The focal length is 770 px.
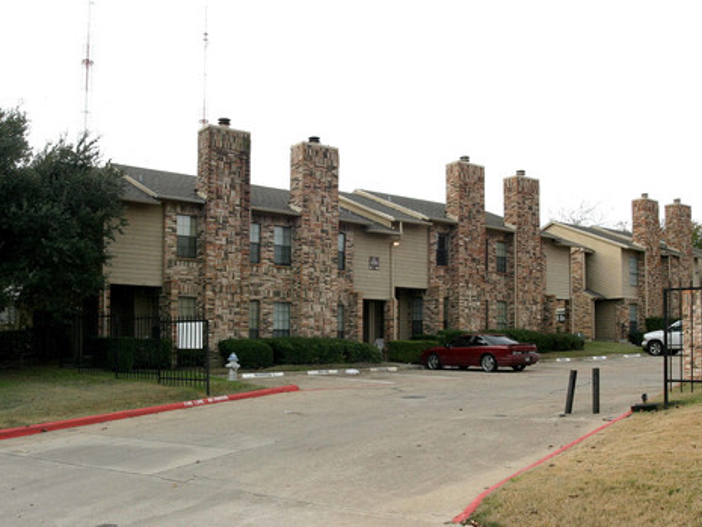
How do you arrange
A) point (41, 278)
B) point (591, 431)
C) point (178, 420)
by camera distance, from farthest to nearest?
1. point (41, 278)
2. point (178, 420)
3. point (591, 431)

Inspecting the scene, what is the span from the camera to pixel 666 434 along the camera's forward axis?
33.3ft

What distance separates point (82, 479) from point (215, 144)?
62.8 ft

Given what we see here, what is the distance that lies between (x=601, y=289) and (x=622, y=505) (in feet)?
130

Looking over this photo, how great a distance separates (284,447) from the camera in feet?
39.7

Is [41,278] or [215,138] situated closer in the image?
[41,278]

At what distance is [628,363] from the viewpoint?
30.5m

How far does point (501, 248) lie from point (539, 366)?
364 inches

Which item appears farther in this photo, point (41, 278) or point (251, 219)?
point (251, 219)

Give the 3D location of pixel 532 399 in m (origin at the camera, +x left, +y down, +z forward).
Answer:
(-4.13, 3.09, 17.47)

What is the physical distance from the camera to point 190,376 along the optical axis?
2171cm

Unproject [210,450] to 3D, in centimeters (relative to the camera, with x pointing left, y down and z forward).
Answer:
(218, 291, 1205)

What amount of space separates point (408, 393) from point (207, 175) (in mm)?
12264

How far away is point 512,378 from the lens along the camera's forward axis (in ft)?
78.1

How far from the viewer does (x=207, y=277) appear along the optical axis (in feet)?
90.0

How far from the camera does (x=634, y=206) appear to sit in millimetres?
45954

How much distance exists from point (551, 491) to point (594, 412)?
7074 mm

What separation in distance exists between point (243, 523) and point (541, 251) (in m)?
33.7

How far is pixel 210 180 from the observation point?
90.8 ft

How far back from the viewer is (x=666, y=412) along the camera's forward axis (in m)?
12.4

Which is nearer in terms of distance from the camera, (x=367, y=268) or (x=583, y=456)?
(x=583, y=456)

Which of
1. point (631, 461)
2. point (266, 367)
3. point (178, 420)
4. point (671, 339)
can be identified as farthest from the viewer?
point (671, 339)

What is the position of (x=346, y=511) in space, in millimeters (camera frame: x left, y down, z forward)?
(47, 2625, 8192)
